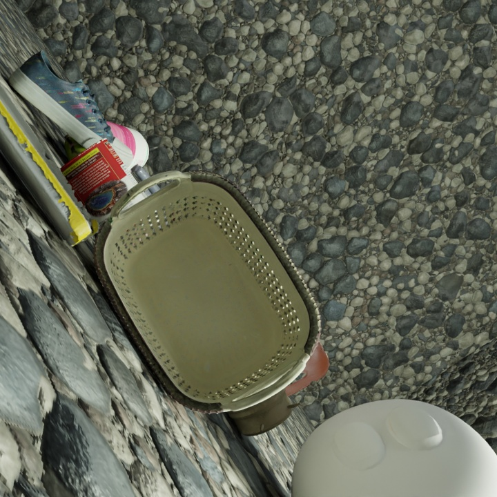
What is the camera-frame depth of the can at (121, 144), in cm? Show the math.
Opposite edges: (86, 140), (145, 165)
Actual size across the view ≈ 11.8 cm
Size in the image = √((145 − 86)² + (165 − 140)²) = 64 px
Focal length ≈ 630 px
Depth = focal length × actual size ÷ size in the image = 630 × 11.8 ÷ 64 = 116.2 cm
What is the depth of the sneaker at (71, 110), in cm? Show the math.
Opposite edges: (19, 67), (134, 164)
Actual size across the view ≈ 24.3 cm
Size in the image = √((134 − 19)² + (164 − 67)²) = 150 px
Depth = focal length × actual size ÷ size in the image = 630 × 24.3 ÷ 150 = 102.1 cm
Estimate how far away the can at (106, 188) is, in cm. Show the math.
Opposite edges: (65, 139), (124, 194)
Actual size across the view ≈ 10.8 cm
Size in the image = √((124 − 65)² + (194 − 139)²) = 81 px
Depth = focal length × actual size ÷ size in the image = 630 × 10.8 ÷ 81 = 84.0 cm
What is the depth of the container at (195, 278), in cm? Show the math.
Opposite edges: (138, 182), (269, 399)
Actual size across the view ≈ 27.8 cm
Size in the image = √((269 − 138)² + (399 − 182)²) = 253 px
Depth = focal length × actual size ÷ size in the image = 630 × 27.8 ÷ 253 = 69.2 cm
